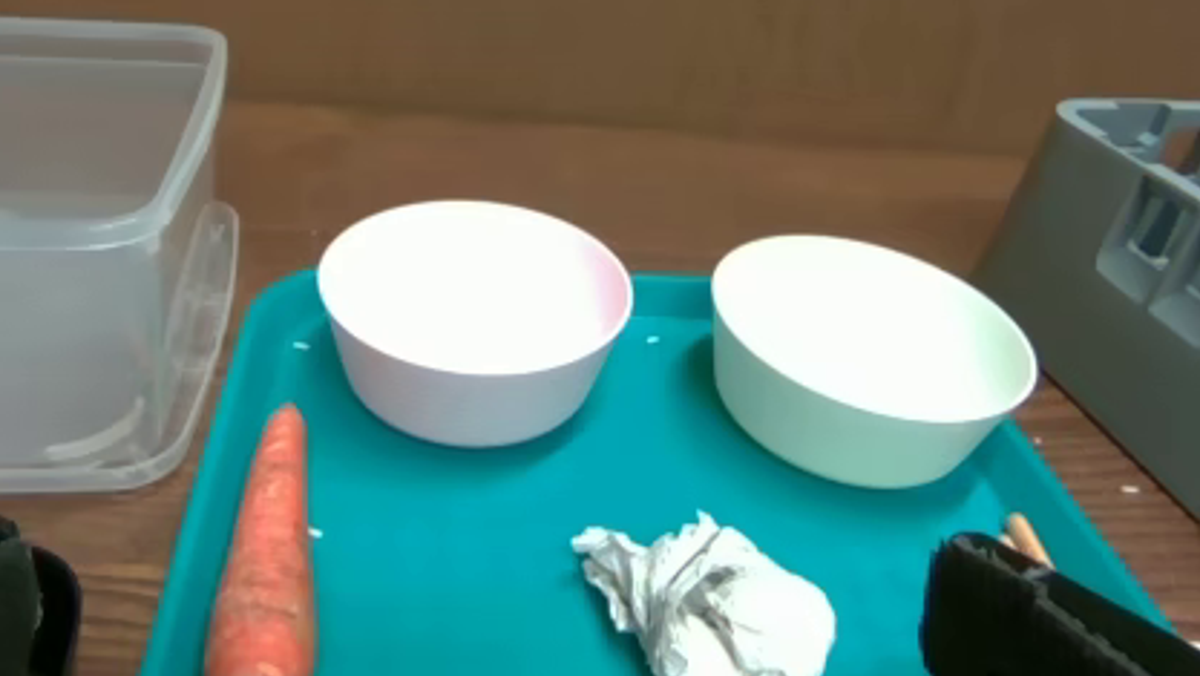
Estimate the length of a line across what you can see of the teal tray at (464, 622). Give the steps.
True size: about 30.1 cm
Opposite edges: (188, 513), (1080, 513)
Apparent size = 1080 - 188 = 892 px
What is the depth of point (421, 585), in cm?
28.9
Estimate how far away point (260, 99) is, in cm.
61.3
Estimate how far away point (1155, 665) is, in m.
0.066
